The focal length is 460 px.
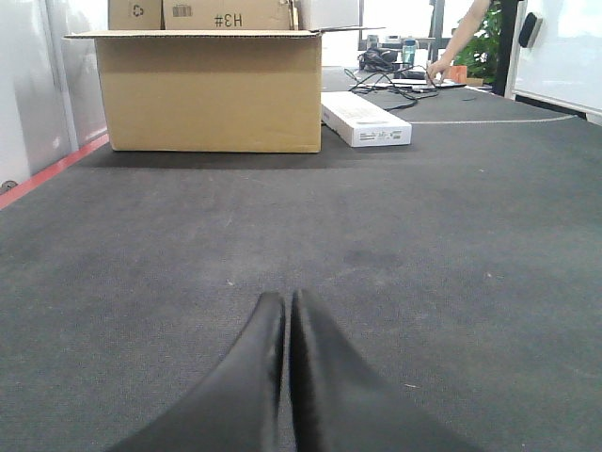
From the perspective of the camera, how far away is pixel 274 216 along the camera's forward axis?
67.8 cm

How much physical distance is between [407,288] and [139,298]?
0.27 metres

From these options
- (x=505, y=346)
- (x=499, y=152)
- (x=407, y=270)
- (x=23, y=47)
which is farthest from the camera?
(x=499, y=152)

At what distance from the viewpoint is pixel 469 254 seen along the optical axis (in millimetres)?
556

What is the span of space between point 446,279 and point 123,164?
686 millimetres

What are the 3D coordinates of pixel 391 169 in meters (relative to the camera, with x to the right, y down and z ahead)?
(0.189, -0.067, 0.890)

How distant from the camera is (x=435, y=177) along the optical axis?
843mm

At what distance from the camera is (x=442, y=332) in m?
0.41

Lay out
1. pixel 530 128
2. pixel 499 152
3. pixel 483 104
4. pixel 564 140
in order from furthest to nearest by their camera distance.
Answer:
pixel 483 104
pixel 530 128
pixel 564 140
pixel 499 152

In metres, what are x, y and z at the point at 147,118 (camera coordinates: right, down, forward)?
(-0.310, -0.185, 0.996)

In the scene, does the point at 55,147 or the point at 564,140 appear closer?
the point at 55,147

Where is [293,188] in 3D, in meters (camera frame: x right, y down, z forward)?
(0.002, -0.028, 0.790)

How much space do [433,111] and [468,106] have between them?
165 mm

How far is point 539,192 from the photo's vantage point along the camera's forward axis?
2.513 feet

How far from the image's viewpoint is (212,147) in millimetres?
1014

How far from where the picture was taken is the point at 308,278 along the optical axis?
506mm

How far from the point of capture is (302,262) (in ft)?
1.78

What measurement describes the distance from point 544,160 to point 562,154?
71 mm

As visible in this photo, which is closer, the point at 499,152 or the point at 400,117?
the point at 499,152

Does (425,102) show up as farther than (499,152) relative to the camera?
Yes

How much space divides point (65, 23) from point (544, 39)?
1.47 meters

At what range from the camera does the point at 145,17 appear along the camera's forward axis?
100.5 cm

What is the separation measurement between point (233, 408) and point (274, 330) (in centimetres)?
2.8
